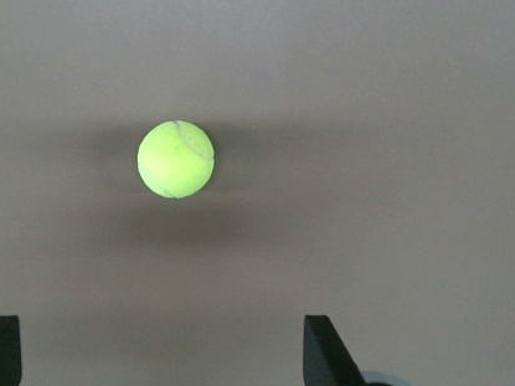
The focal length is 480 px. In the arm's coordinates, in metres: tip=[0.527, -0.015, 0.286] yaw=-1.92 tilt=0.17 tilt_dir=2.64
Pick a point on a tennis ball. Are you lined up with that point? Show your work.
Tennis ball: pixel (178, 152)
Going straight down, the gripper lands at: (188, 142)
Gap right in the picture ~ -0.009 m
Gap up in the picture ~ -0.008 m
Picture right, in the arm's axes = (cos(yaw), sin(yaw)) = (cos(-1.92), sin(-1.92)) = (-0.342, -0.940)
Picture up, in the arm's axes = (-sin(yaw), cos(yaw)) = (0.940, -0.342)
Move = gap right * picture right + gap up * picture up = -0.009 * (-0.342, -0.940) + (-0.008) * (0.940, -0.342) = (-0.004, 0.011) m
Target = tip + move = (0.527, -0.015) + (-0.004, 0.011) = (0.523, -0.004) m
Length of the move = sqrt((-0.004)**2 + 0.011**2) = 0.012 m
Lined up (within 0.02 m)? 0.012 < 0.02, so yes
